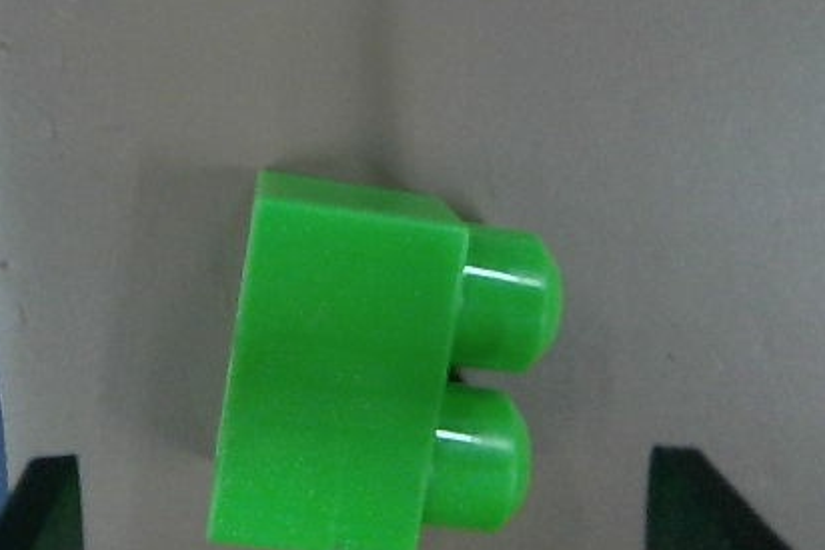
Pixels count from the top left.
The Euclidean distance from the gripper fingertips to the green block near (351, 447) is 0.5 cm.
